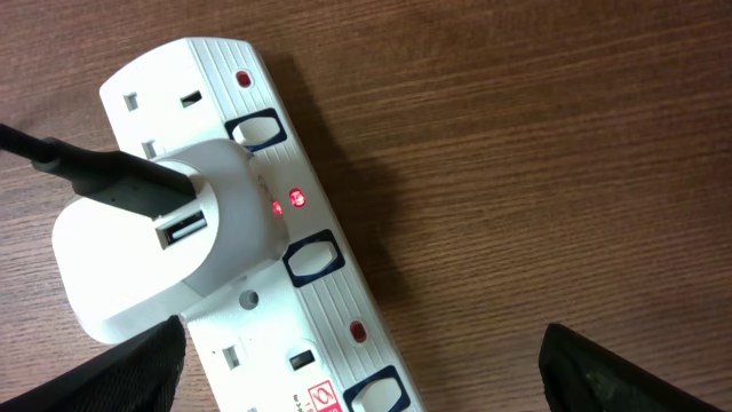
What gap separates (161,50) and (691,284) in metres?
0.228

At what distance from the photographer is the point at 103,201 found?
8.7 cm

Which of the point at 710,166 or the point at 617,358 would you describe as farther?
the point at 710,166

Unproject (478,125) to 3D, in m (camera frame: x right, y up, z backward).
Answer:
(0.049, 0.034, -0.157)

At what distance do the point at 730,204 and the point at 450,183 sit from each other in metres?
0.108

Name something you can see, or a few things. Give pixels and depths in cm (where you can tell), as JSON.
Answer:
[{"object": "socket", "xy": [320, 286], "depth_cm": 13.4}, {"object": "black cable", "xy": [80, 166]}, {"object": "red light", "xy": [297, 197], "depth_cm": 14.0}]

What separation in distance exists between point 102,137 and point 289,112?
94 mm

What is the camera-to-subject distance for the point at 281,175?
0.142 m

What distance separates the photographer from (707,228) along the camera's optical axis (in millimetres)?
144

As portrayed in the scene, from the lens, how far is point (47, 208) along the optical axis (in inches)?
6.86

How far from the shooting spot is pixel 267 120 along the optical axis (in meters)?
0.146

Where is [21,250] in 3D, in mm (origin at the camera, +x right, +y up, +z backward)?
(-161, -21, -173)

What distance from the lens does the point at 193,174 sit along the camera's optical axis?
4.16 inches

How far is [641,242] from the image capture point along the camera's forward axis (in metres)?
0.146

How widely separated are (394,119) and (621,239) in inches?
4.10

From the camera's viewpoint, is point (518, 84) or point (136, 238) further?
point (518, 84)

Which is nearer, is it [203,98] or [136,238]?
[136,238]

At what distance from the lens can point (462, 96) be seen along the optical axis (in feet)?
0.524
